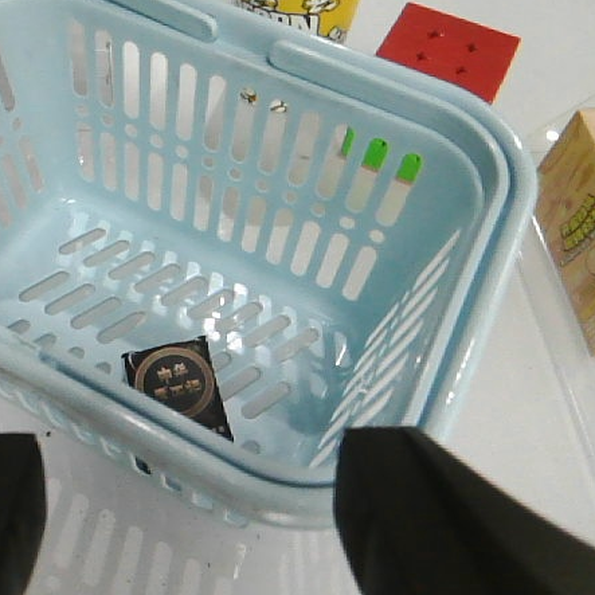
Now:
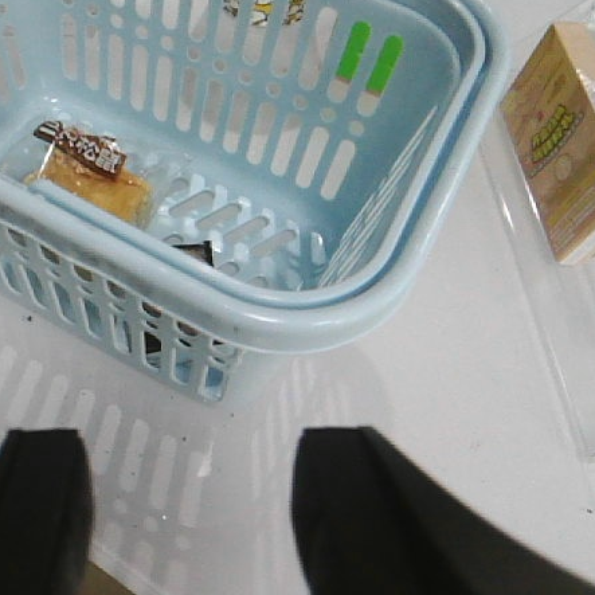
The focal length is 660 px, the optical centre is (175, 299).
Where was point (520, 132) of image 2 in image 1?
[548, 218]
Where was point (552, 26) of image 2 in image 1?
[578, 113]
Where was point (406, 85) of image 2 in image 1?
[426, 200]
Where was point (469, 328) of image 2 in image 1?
[505, 432]
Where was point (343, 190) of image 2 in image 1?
[365, 292]
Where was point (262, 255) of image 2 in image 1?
[284, 358]
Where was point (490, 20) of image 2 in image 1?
[513, 145]
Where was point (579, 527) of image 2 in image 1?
out of view
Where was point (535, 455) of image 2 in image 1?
hidden
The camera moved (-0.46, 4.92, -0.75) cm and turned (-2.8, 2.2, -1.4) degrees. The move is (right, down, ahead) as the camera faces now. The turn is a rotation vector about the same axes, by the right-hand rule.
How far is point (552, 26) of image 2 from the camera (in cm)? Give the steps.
Match in image 1: (578, 113)
Lens distortion: small
Corrected for the turn = (578, 113) rotated by (2.8, -2.2, 1.4) degrees = (554, 92)
Shift in y = 92 − 26 = 66 px
Pixels from centre = 92 − 299 = -207 px
Depth = (focal length × move down − pixels from centre × move ahead) ÷ shift = (660 × 4.92 − (-207) × (-0.75)) ÷ 66 = (3247.2 − 155.25) ÷ 66 = 3091.95 ÷ 66 = 46.8 cm
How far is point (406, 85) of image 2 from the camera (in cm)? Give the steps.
Match in image 1: (426, 200)
Lens distortion: small
Corrected for the turn = (426, 200) rotated by (2.8, -2.2, 1.4) degrees = (402, 174)
Shift in y = 174 − 85 = 89 px
Pixels from centre = 174 − 299 = -125 px
Depth = (focal length × move down − pixels from centre × move ahead) ÷ shift = (660 × 4.92 − (-125) × (-0.75)) ÷ 89 = (3247.2 − 93.75) ÷ 89 = 3153.45 ÷ 89 = 35.4 cm
